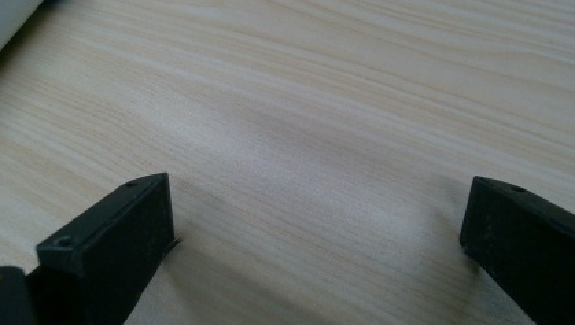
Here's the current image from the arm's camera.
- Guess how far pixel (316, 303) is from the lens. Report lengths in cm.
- Approximately 9 cm
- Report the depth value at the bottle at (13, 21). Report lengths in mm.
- Approximately 125 mm
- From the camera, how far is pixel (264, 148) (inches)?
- Approximately 4 in
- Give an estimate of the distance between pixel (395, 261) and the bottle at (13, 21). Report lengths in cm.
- Approximately 18 cm
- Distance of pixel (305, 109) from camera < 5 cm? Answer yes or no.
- No
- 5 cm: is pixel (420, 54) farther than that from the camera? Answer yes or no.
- Yes
